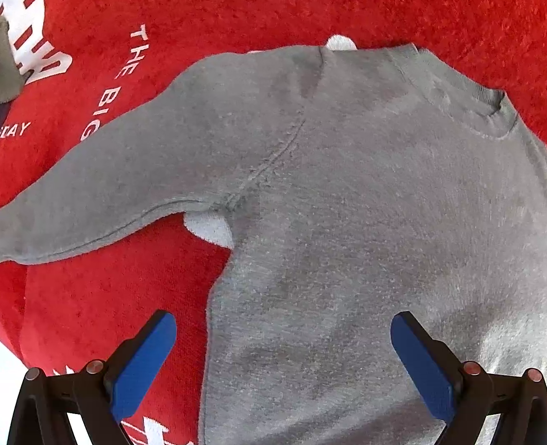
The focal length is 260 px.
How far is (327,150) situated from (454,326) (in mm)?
165

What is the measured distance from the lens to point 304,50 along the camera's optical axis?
201 millimetres

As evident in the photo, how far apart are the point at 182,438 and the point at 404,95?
35.2 cm

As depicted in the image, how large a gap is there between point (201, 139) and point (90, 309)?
0.166m

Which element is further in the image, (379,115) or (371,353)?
(379,115)

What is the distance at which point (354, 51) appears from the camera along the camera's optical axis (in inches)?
7.93

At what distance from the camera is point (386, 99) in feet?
0.608

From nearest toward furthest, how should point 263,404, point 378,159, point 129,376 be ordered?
point 129,376 → point 263,404 → point 378,159

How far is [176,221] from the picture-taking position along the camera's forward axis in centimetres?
16.9

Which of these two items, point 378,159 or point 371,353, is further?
point 378,159

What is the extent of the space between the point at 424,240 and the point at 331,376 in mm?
115

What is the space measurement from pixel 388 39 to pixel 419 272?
22.3cm

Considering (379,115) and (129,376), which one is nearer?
(129,376)

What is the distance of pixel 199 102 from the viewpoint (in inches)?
7.14

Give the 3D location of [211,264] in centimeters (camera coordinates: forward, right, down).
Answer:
(16.1, -4.1, 2.7)

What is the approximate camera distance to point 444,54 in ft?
0.572

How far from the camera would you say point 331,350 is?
14.3 centimetres

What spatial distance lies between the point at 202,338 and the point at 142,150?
15.2 cm

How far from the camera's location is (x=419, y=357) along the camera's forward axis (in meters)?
0.072

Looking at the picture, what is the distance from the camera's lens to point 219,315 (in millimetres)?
149

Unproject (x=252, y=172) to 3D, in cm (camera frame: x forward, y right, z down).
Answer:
(17.0, -1.5, -3.4)

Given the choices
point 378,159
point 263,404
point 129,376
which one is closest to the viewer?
point 129,376

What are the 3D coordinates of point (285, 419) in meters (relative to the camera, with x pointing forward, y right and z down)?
(0.133, 0.007, 0.133)
